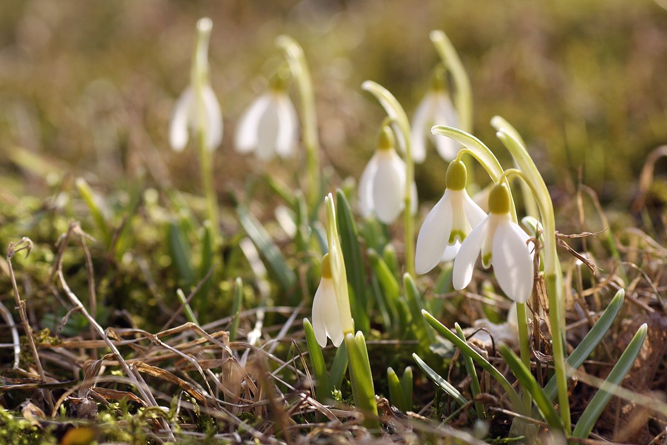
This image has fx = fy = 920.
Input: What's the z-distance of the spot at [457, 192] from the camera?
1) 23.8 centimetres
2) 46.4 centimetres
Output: 1
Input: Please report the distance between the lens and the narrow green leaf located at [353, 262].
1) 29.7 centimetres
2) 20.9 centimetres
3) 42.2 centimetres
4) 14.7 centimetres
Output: 1
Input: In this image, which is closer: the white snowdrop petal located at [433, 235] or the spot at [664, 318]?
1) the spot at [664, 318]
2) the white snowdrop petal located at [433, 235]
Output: 2
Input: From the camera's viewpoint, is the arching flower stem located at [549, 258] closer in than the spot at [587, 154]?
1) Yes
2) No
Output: 1
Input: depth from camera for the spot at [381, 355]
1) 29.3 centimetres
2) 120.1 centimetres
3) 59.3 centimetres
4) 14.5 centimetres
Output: 1
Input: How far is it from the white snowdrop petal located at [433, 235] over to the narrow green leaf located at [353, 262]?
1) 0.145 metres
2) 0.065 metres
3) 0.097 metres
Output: 2
